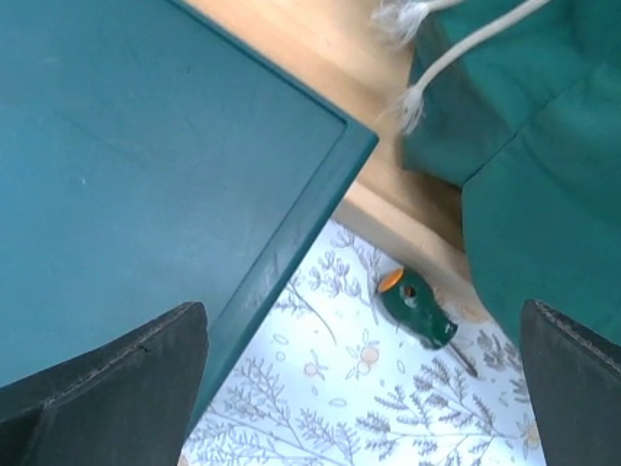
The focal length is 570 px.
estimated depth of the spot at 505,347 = 410 millimeters.
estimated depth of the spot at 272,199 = 239 millimeters.
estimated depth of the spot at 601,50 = 230 millimeters.
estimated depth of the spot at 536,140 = 264 millimeters.
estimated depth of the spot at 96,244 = 227 millimeters.
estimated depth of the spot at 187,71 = 243 millimeters.
